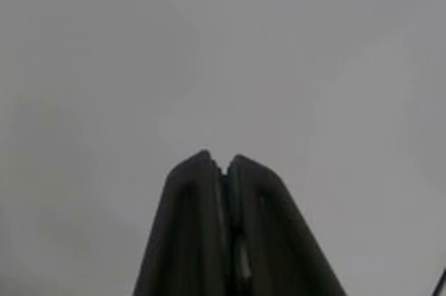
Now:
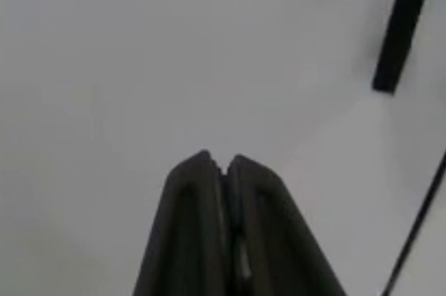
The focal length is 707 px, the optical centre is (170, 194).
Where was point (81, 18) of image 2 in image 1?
out of view
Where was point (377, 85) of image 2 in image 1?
out of view
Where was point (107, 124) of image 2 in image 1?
[187, 17]
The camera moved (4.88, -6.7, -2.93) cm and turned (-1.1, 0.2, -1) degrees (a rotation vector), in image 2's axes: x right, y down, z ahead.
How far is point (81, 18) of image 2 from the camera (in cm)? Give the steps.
Match in image 1: out of view, so can't triangulate
Depth ≈ 38.0 cm
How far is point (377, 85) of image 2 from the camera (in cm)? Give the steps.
Match in image 1: out of view, so can't triangulate
Depth ≈ 32.4 cm
